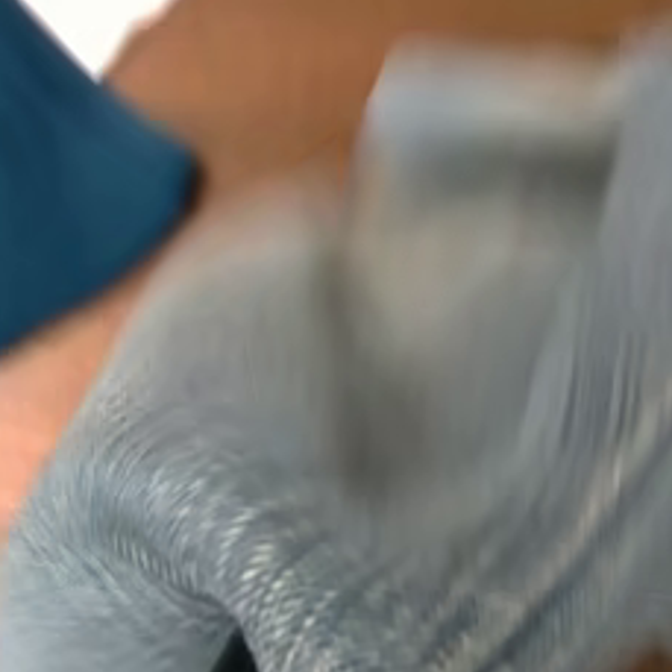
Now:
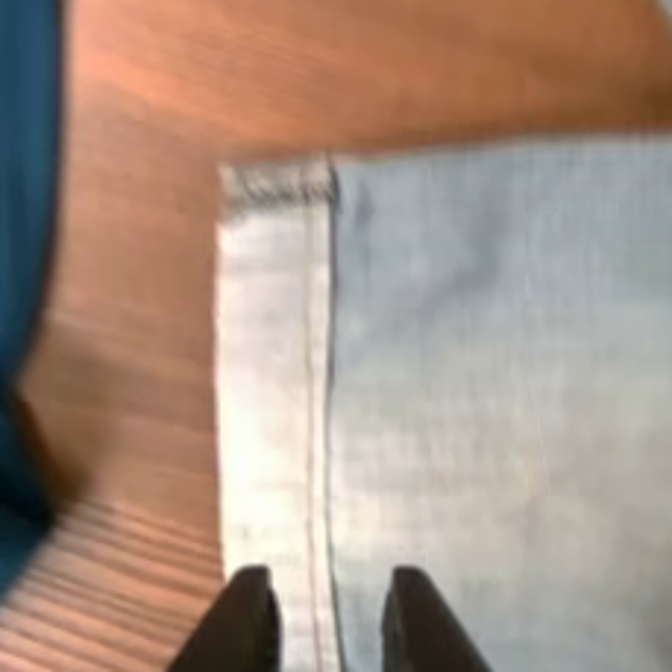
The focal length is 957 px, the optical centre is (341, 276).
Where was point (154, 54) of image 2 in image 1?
[26, 481]
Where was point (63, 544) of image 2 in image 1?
out of view
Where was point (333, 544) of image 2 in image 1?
out of view
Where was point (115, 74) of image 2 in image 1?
out of view
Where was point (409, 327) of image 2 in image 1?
out of view
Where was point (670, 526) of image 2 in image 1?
out of view
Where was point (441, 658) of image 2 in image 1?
on the gripper
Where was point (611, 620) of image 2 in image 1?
out of view
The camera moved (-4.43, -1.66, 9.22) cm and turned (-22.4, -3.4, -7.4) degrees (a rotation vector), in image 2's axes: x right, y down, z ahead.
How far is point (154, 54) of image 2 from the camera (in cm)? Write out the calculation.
Same point in image 1: (26, 481)
Lens distortion: small
Corrected for the turn = (26, 481) rotated by (22.4, 3.4, 7.4) degrees = (89, 64)
Shift in x = 89 − 154 = -65 px
Pixels from centre = 89 − 341 = -252 px
Depth = (focal length × move right − pixels from centre × move ahead) ÷ shift = (957 × (-4.43) − (-252) × 9.22) ÷ (-65) = (-4239.51 − (-2323.44)) ÷ (-65) = -1916.07 ÷ (-65) = 29.5 cm
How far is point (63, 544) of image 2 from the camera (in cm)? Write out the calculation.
Same point in image 1: out of view, so can't triangulate
Depth by eye ≈ 30.7 cm
